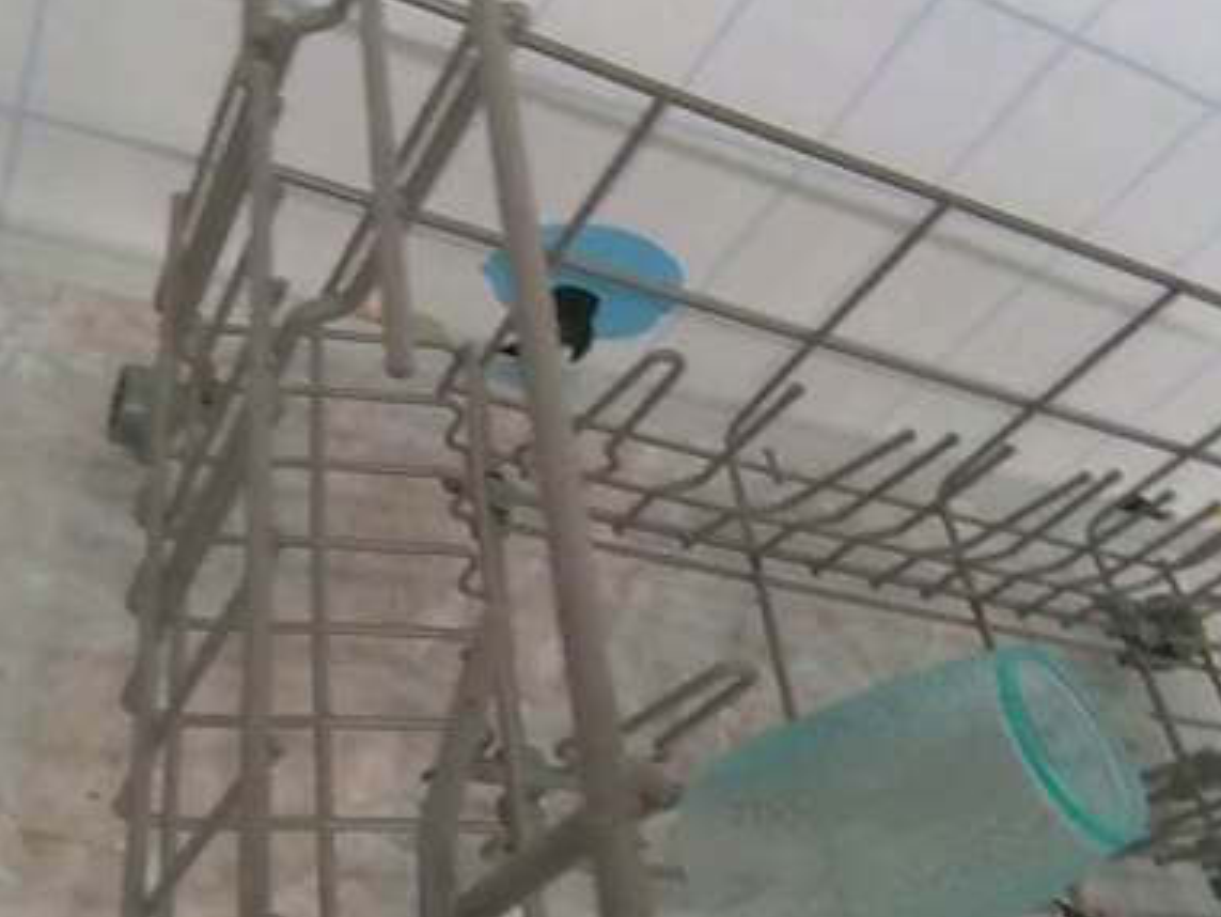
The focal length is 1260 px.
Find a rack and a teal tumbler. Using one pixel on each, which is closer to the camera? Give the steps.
Rack: at (456, 591), depth ≈ 44.3 cm
Teal tumbler: at (898, 822), depth ≈ 30.5 cm
Compare the depths: 30.5 < 44.3
Closer to the camera: teal tumbler
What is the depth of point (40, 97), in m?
0.44
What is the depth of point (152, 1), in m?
0.41
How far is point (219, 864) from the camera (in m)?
0.35
